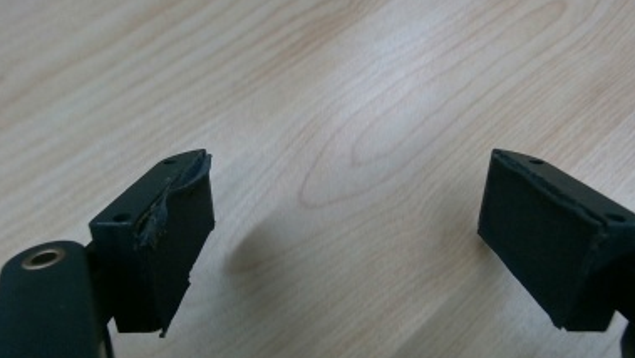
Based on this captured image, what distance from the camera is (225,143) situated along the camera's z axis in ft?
0.440

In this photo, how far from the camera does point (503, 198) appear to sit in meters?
0.089

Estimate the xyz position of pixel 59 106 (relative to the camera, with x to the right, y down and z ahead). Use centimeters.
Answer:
(-10.7, -3.0, 15.1)

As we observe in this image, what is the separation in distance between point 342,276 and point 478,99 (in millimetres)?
79

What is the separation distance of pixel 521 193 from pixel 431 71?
7.0 centimetres

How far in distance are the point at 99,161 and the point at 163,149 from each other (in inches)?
0.95

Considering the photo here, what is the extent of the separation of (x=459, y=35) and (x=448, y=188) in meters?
0.066

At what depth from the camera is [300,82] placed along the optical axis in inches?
5.59

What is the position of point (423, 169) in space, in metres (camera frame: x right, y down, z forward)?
(0.035, -0.003, 0.121)

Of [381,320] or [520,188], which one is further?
[381,320]

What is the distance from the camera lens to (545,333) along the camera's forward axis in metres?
0.098

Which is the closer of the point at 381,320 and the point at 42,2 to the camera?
the point at 381,320

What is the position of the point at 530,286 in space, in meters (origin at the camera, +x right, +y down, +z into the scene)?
(0.049, 0.025, 0.082)

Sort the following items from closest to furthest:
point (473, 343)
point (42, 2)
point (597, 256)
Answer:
point (597, 256), point (473, 343), point (42, 2)

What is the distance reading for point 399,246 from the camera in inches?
4.42

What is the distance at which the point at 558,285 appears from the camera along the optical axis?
7.4cm

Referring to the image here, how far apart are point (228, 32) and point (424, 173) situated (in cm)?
10.3

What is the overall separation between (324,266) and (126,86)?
11.2 centimetres

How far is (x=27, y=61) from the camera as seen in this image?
0.164m

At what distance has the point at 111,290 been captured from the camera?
69 mm

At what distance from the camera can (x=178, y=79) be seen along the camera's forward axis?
15.0 cm

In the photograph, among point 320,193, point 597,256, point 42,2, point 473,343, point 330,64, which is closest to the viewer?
point 597,256

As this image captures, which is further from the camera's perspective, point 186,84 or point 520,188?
point 186,84
